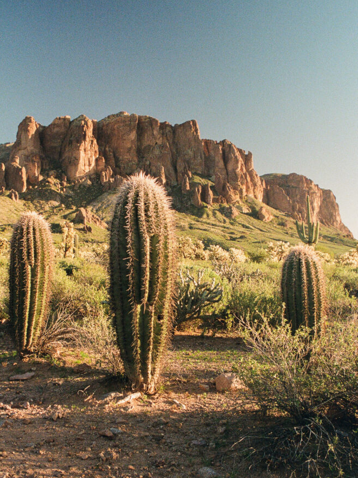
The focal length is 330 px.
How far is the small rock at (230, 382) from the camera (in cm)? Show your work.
Edge pixels: (216, 388), (246, 386)
True size ~ 38.9 cm
Apparent size = sqrt((246 - 216)**2 + (388 - 386)**2) = 30 px
Distance from the camera = focal length * true size / apparent size = 330 * 38.9 / 30 = 427.9 cm
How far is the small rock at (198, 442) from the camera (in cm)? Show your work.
Edge pixels: (190, 442), (206, 442)
True size ~ 14.7 cm
Apparent size = 206 - 190 = 16 px
Distance from the camera = focal length * true size / apparent size = 330 * 14.7 / 16 = 303.2 cm
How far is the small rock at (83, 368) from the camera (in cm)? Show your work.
Edge pixels: (72, 370), (91, 366)
True size ~ 29.0 cm
Apparent size = sqrt((91 - 72)**2 + (370 - 366)**2) = 19 px
Distance from the camera = focal length * true size / apparent size = 330 * 29.0 / 19 = 503.7 cm
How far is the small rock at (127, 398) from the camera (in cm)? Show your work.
Edge pixels: (116, 405), (140, 392)
True size ~ 32.0 cm
Apparent size = sqrt((140 - 116)**2 + (405 - 392)**2) = 27 px
Distance from the camera = focal length * true size / apparent size = 330 * 32.0 / 27 = 391.1 cm
